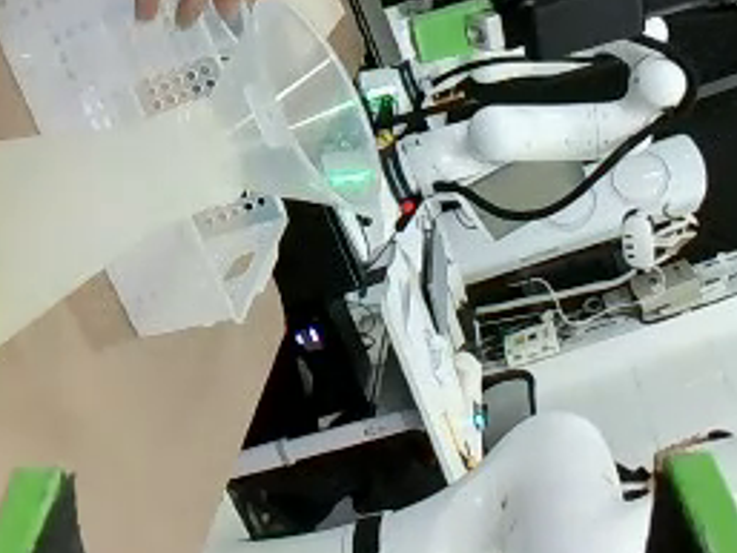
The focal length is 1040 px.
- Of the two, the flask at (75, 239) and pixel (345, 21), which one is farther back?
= pixel (345, 21)
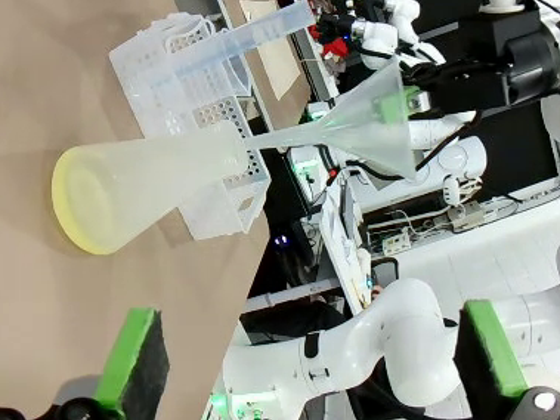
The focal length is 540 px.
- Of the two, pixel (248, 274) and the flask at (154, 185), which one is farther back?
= pixel (248, 274)
